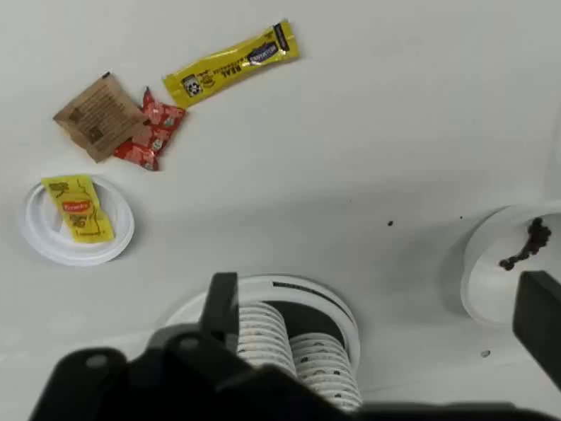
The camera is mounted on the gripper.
1. What's the range from the camera to the white lid at (38, 227)?
46 centimetres.
2. Tell me the distance from the camera to the yellow packet at (232, 64).
41 centimetres.
3. Quick one: the point at (392, 222) or the point at (393, 39), which is farther out from the camera?
The point at (392, 222).
4. Which is the more distant of the point at (206, 206) and the point at (484, 393)?
The point at (484, 393).
5. does the point at (59, 23) sit closer to the lens than the point at (220, 143) does
True or false?
True.
6. Compute the norm of the vector from the white lid at (38, 227) to the yellow packet at (232, 64).
22 centimetres.
